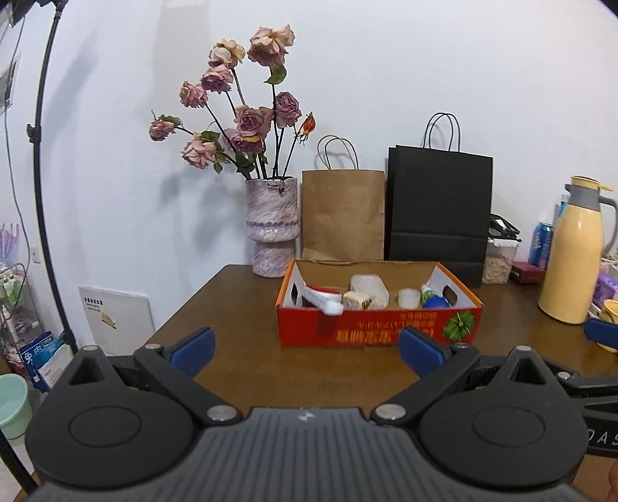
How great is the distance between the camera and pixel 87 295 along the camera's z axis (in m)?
0.977

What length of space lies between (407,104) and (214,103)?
1.766ft

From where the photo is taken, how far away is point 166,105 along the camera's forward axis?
724 millimetres

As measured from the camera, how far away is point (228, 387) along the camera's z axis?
0.345 metres

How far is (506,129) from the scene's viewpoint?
0.632m

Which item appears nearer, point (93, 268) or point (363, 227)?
point (363, 227)

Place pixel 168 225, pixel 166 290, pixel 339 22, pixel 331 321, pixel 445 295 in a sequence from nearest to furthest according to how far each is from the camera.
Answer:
pixel 331 321 → pixel 445 295 → pixel 339 22 → pixel 168 225 → pixel 166 290

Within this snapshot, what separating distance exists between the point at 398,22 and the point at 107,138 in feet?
3.328

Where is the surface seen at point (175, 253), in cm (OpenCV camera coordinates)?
(-43.1, -1.2, 86.9)

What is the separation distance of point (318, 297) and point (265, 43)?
426mm

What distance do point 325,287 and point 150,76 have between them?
86.2 cm

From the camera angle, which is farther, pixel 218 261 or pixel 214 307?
pixel 218 261

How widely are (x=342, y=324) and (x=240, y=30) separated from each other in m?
0.834

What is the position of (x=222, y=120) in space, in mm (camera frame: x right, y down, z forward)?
(-242, -388, 726)

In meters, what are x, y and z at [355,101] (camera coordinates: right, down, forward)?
(0.127, -0.411, 0.675)

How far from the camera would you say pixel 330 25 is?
1.993 ft

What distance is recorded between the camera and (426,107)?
653mm

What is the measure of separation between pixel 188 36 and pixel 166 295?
87.8 centimetres

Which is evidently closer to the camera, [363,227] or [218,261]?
[363,227]

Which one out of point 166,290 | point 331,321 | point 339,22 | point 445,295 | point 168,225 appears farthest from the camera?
point 166,290

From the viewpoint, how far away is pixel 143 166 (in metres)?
0.793

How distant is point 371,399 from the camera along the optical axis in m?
0.327

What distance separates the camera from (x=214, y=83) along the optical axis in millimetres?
461
